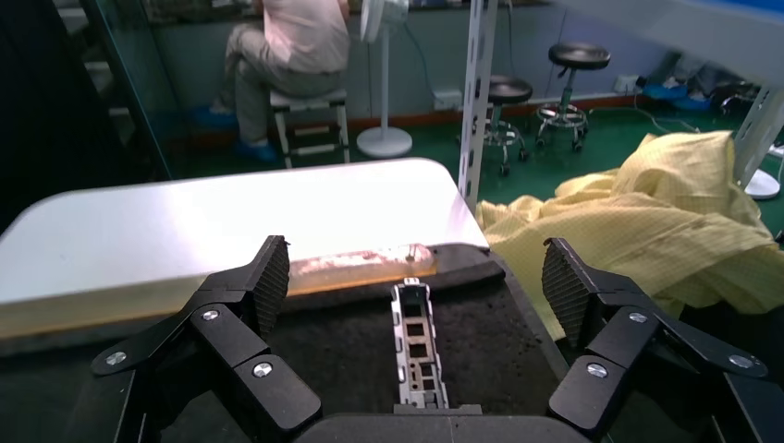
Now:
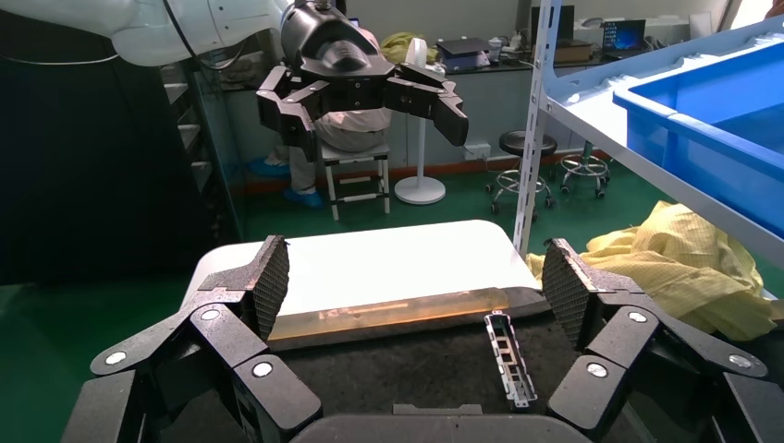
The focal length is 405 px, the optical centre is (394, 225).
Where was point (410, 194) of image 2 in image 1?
[373, 146]
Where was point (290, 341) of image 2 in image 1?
[92, 330]
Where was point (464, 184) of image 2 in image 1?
[433, 135]
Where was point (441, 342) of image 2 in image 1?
[325, 328]
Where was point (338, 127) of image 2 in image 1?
[285, 67]
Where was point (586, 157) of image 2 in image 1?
[564, 107]
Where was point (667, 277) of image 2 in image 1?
[659, 227]
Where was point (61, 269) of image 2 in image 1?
out of view
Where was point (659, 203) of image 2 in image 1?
[648, 135]
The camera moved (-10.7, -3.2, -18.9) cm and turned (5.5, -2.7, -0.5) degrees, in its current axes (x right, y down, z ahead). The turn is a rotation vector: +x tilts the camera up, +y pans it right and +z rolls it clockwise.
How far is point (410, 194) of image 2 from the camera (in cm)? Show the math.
Match in image 1: (373, 146)
Lens distortion: small
Without the rotation = (373, 146) rotated by (-5.5, 2.7, 0.5) degrees = (393, 186)
Disparity in x = 393 − 410 = -17 px
Pixels from centre = 393 − 394 = -1 px
Depth = (focal length × move right − pixels from centre × move ahead) / disparity = (405 × (-10.7) − (-1) × (-18.9)) / (-17) = (-4333.5 − 18.9) / (-17) = -4352.4 / (-17) = 256.0 cm
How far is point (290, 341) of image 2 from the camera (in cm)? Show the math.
Match in image 1: (92, 330)
Lens distortion: small
Without the rotation = (92, 330) rotated by (-5.5, 2.7, 0.5) degrees = (111, 366)
Disparity in x = 111 − 290 = -179 px
Pixels from centre = 111 − 394 = -283 px
Depth = (focal length × move right − pixels from centre × move ahead) / disparity = (405 × (-10.7) − (-283) × (-18.9)) / (-179) = (-4333.5 − 5348.7) / (-179) = -9682.2 / (-179) = 54.1 cm
